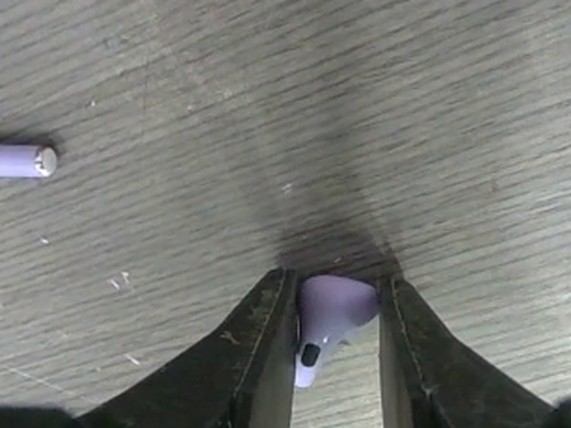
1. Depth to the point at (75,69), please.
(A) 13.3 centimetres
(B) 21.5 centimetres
A
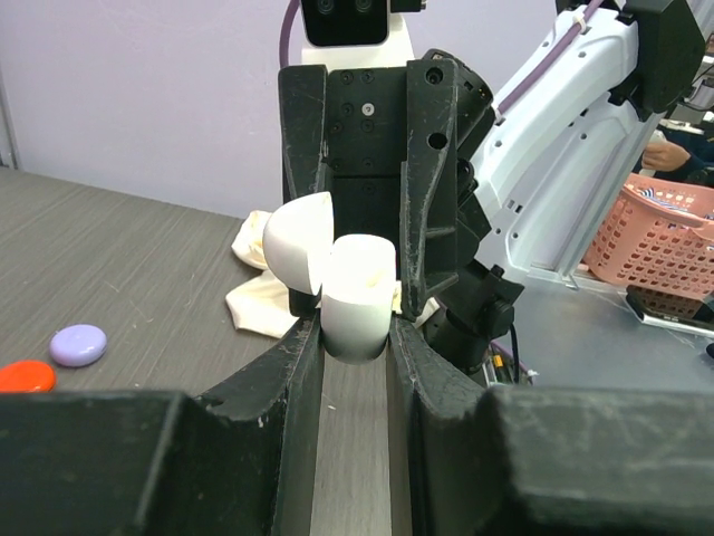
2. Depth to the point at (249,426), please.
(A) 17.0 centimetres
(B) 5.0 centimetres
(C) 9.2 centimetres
B
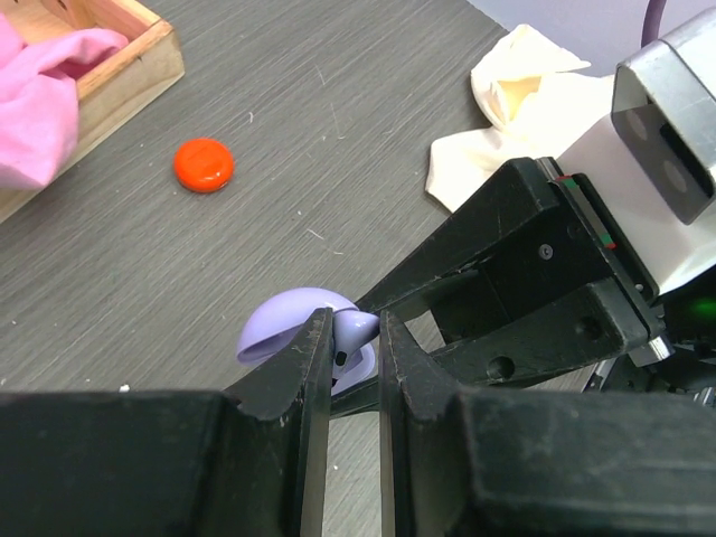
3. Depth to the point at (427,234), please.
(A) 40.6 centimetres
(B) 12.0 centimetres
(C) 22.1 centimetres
A
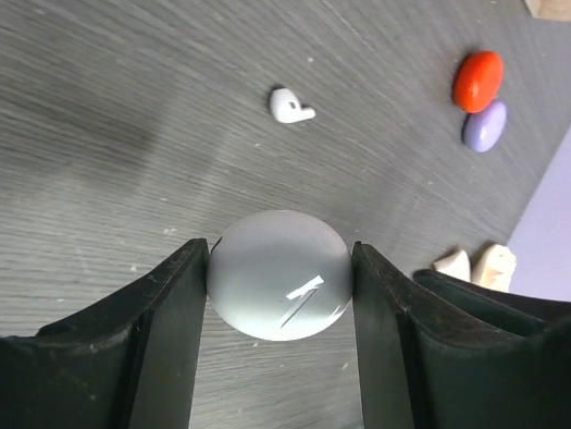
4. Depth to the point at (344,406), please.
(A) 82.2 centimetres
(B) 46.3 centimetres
B
